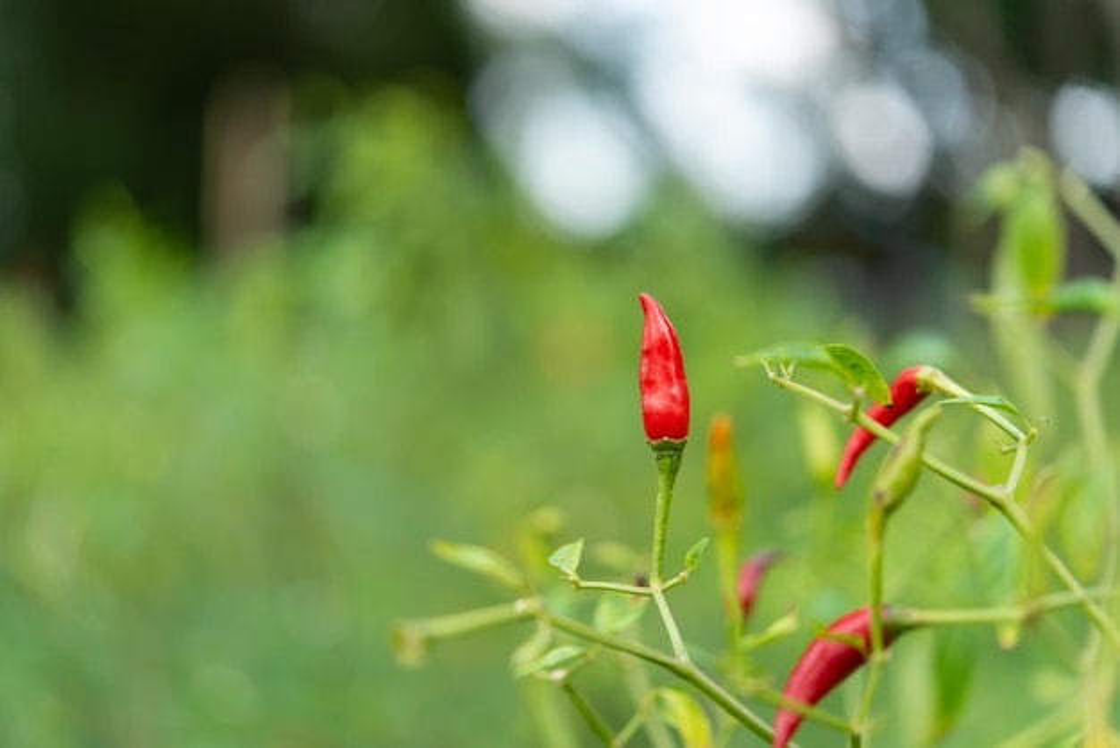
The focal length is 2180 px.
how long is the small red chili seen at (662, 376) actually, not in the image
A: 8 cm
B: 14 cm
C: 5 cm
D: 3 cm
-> D
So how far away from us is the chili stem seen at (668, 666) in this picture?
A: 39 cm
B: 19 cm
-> A
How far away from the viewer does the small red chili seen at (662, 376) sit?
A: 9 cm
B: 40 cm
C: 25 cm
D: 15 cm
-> B
